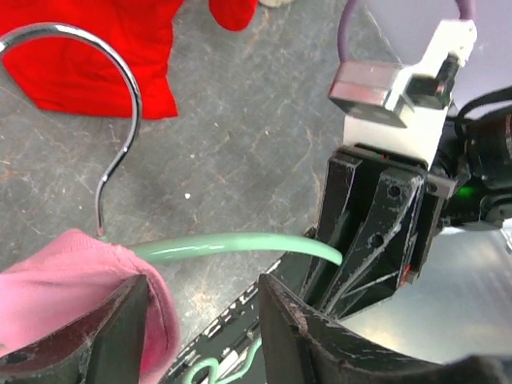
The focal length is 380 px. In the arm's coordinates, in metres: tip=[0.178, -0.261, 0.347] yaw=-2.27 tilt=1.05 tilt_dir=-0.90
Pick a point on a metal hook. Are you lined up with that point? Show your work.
Metal hook: at (2, 47)
Going straight down, the gripper lands at: (112, 282)
Gap right in the picture ≈ -0.133 m
Gap up in the picture ≈ 0.263 m
Picture right, in the arm's axes = (cos(yaw), sin(yaw)) = (cos(-2.27), sin(-2.27)) = (-0.644, -0.765)
Picture up, in the arm's axes = (-sin(yaw), cos(yaw)) = (0.765, -0.644)
Move = gap right × picture right + gap up × picture up = -0.133 × (-0.644, -0.765) + 0.263 × (0.765, -0.644) = (0.287, -0.068) m
New position = tip + move = (0.178, -0.261) + (0.287, -0.068) = (0.465, -0.329) m
Length of the move = √(0.287² + (-0.068)²) = 0.295 m
Lined up (within 0.02 m)? 0.295 ≥ 0.02, so no
